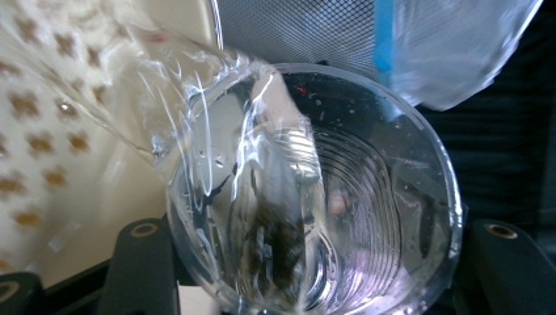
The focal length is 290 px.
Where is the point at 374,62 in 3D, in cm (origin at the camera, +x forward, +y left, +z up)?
(20.9, -7.1, 7.0)

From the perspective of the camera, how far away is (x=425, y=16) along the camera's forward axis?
18.2 centimetres

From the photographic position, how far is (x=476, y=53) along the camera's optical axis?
0.186m

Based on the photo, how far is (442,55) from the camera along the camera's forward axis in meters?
0.197

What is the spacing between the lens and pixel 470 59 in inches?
7.55

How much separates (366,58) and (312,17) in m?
0.062

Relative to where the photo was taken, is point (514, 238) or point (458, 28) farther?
point (458, 28)

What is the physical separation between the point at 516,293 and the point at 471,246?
0.056 feet

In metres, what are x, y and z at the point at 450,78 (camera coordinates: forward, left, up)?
(0.210, -0.128, 0.059)

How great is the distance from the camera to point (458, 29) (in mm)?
181

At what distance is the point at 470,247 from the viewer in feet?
0.226

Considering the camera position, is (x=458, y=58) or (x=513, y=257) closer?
(x=513, y=257)

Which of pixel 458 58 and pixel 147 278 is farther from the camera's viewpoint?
pixel 458 58

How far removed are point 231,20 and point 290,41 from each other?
56mm

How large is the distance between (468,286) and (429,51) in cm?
17.6

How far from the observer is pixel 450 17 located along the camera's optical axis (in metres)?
0.178

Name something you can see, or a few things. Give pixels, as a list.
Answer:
- clear plastic cup (308,197)

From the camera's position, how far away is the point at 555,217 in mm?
350
